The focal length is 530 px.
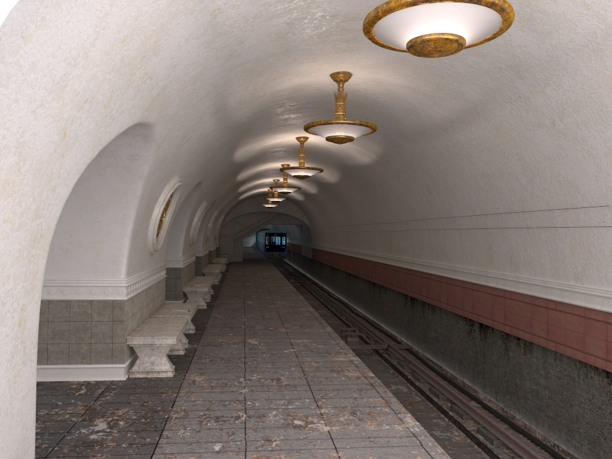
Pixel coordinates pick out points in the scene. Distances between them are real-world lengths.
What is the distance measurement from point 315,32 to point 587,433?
5786mm

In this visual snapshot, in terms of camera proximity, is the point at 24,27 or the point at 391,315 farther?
the point at 391,315

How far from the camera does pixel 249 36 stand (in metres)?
4.99

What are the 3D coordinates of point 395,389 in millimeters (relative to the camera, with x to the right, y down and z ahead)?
(1724, 3064, 10159)

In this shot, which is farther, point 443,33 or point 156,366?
point 156,366

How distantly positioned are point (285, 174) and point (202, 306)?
587cm

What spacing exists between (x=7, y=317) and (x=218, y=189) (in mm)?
12060

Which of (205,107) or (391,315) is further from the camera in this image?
(391,315)

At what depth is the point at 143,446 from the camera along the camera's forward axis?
14.6 ft

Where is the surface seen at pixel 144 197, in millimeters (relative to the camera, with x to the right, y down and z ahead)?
(-2004, -398, 6593)

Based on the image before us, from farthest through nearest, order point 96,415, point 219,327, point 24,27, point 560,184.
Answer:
point 219,327 → point 560,184 → point 96,415 → point 24,27

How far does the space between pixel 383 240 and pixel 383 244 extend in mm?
123

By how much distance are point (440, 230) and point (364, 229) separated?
22.7 feet

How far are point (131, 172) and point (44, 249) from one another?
251 cm

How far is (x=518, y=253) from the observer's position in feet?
26.3

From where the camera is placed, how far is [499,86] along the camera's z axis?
6.13 meters

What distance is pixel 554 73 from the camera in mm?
5281

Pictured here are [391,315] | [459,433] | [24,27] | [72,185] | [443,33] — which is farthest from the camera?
[391,315]

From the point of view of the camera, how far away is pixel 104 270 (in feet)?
21.1

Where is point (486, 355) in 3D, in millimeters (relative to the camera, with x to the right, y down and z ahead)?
(3164, 2220, 9307)

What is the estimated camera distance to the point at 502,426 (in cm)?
793

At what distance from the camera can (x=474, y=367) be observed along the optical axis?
9779 mm

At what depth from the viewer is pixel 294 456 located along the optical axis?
4.30 m
